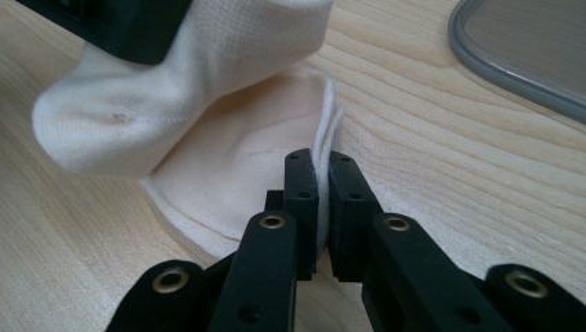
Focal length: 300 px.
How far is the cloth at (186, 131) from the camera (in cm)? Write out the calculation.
Physical size ≈ 6.6 cm
Edge pixels: (186, 17), (186, 234)
Apparent size = 234 − 17 = 217 px
Depth = focal length × physical size ÷ apparent size = 300 × 6.6 ÷ 217 = 9.1 cm
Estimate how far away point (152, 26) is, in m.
0.07
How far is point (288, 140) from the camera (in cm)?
11.8
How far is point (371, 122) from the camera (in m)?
0.13
